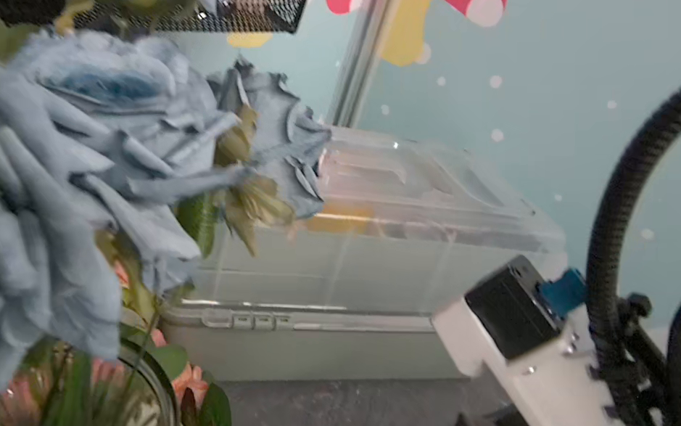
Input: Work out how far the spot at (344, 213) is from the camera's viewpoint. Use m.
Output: Maybe 0.441 metres.
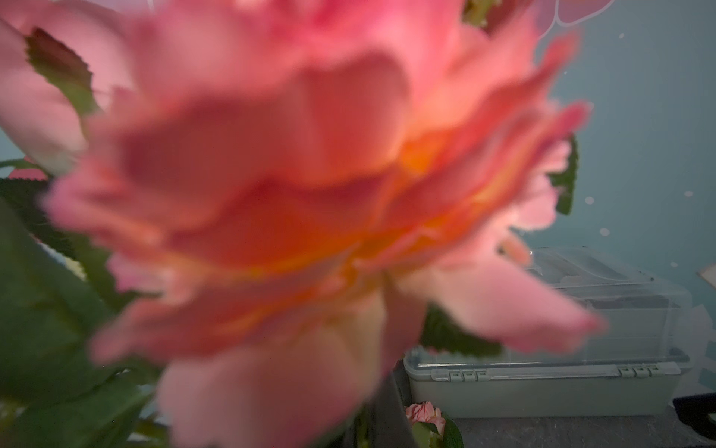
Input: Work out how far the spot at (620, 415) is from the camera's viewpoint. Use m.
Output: Maybe 0.392 metres.
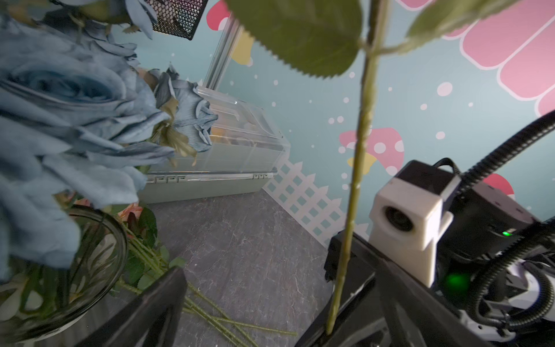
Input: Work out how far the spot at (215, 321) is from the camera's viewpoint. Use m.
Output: Maybe 0.366 metres.
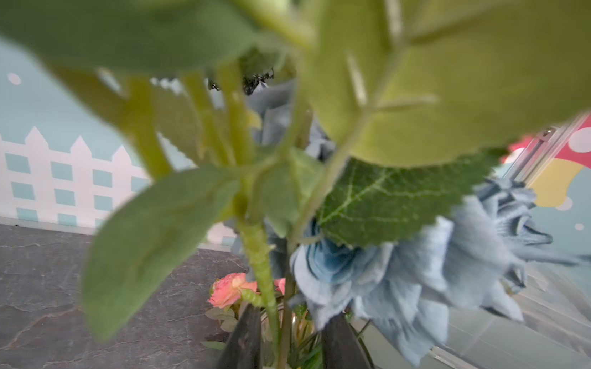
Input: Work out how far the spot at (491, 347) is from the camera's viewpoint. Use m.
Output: Maybe 0.314 metres.
